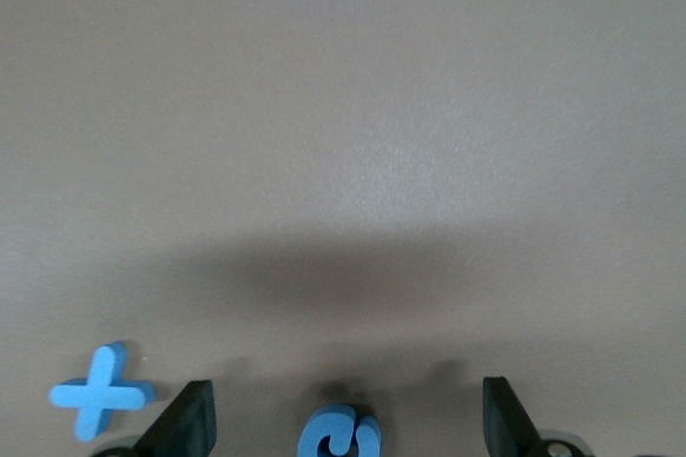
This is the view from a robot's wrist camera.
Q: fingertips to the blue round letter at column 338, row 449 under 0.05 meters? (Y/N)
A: Y
